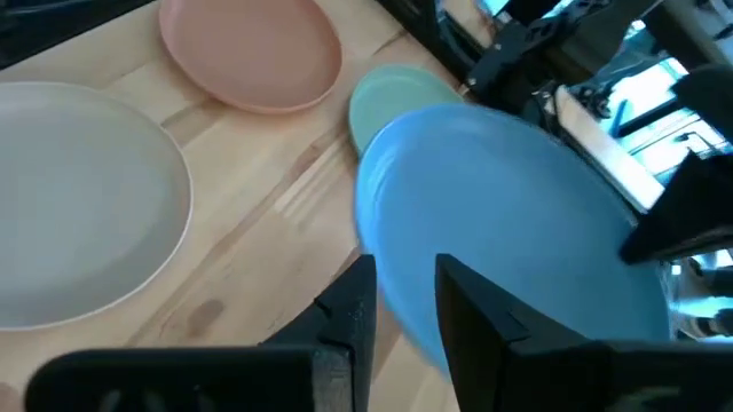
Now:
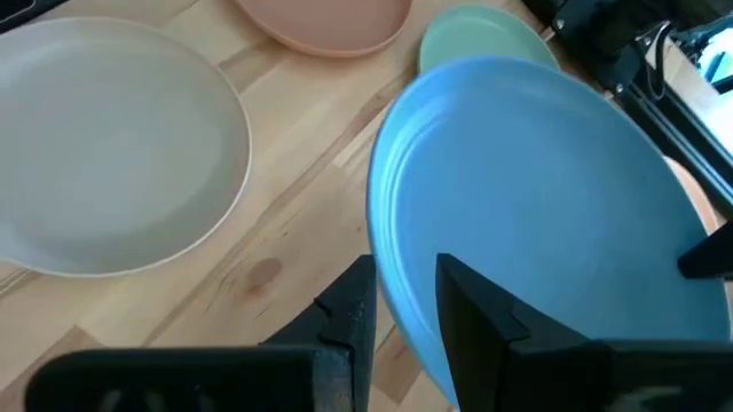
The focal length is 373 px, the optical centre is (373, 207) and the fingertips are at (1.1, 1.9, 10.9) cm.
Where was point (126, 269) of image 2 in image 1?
[63, 318]
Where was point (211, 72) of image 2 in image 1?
[153, 130]
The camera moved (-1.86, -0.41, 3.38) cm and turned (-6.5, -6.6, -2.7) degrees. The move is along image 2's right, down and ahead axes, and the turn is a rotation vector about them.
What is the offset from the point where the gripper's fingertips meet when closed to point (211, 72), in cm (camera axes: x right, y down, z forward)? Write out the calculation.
Same point in image 1: (153, 130)
Lens distortion: small
With the camera's turn undone = (153, 130) rotated by (6.5, 6.6, 2.7) degrees = (206, 81)
Disparity in y = 81 - 72 = 9 px, too small to triangulate
Estimated depth ~ 29.4 cm
Right of the camera ~ -12.9 cm
Down from the camera ~ -10.8 cm
Offset = (right, down, depth) - fingertips = (-12.9, -10.8, 29.4) - (1.1, 1.9, 10.9) = (-14.0, -12.7, 18.5) cm
Is that point where the fingertips would close? no
